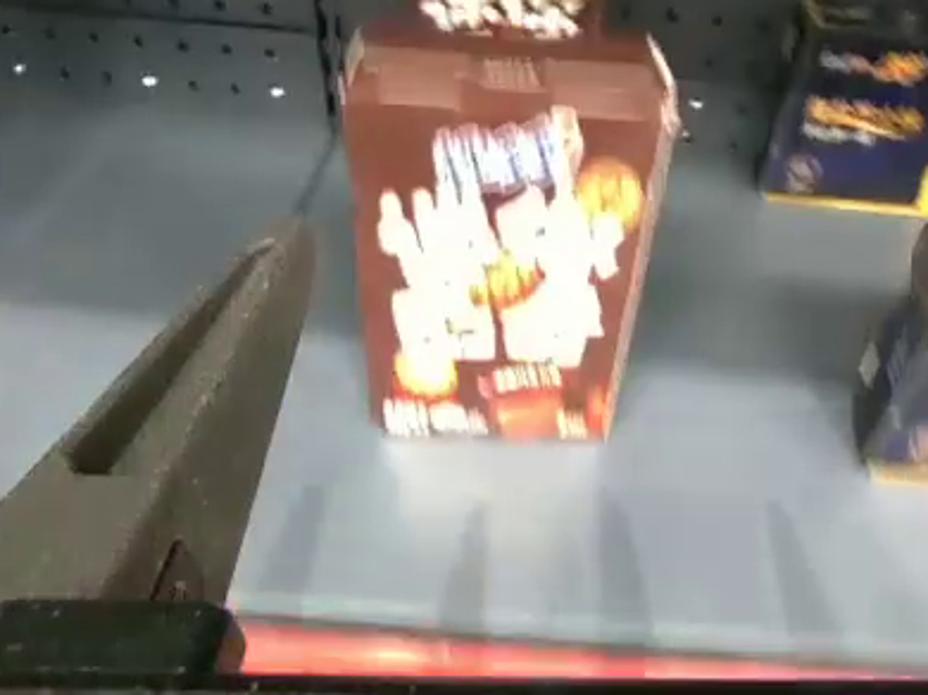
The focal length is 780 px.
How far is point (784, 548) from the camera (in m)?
0.281
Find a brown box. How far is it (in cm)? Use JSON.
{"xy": [508, 132], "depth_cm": 21.7}
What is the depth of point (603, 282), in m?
0.257
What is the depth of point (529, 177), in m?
0.227
